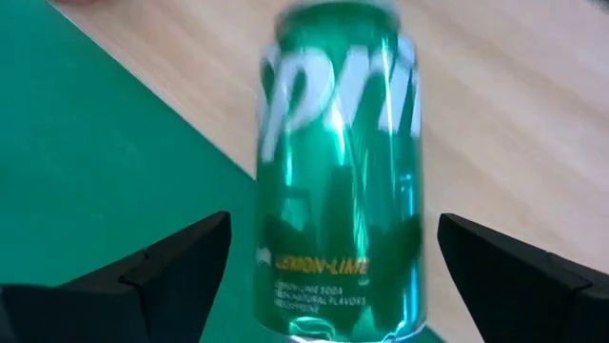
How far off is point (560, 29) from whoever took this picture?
approximately 164 millimeters

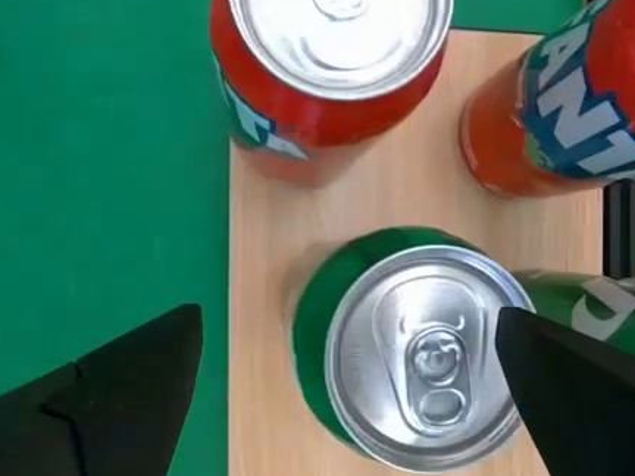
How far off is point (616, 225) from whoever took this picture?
approximately 279 millimeters

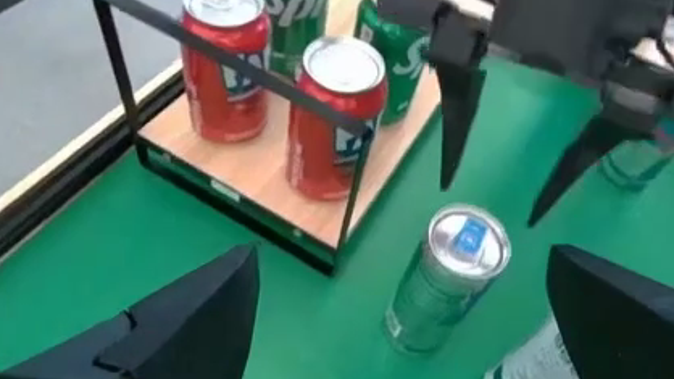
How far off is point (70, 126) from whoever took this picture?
approximately 1587 millimeters

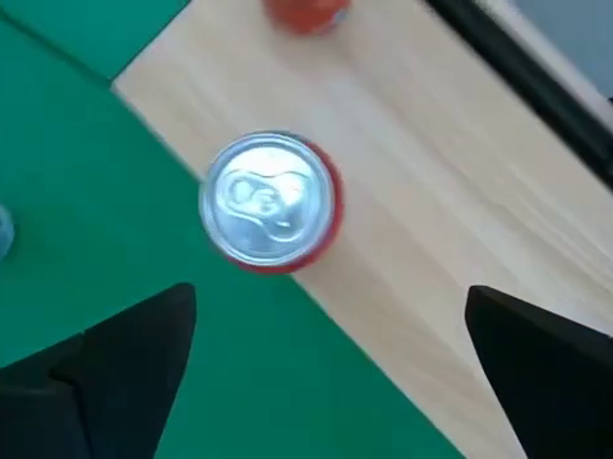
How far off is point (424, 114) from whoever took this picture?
approximately 284 millimeters

